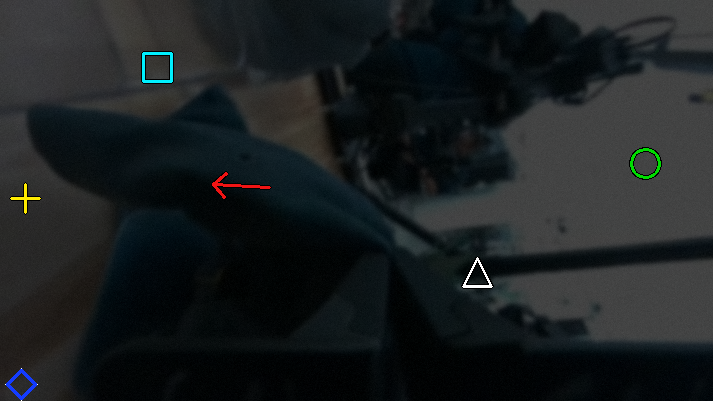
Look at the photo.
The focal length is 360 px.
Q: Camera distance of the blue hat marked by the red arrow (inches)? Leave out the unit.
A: 4.4
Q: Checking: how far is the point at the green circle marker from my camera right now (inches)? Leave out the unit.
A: 131.8
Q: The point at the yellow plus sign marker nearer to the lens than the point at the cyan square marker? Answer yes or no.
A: yes
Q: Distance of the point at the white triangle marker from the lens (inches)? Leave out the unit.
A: 30.6
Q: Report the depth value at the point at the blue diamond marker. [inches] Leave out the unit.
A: 7.9
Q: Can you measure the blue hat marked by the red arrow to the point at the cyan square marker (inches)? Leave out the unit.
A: 11.2
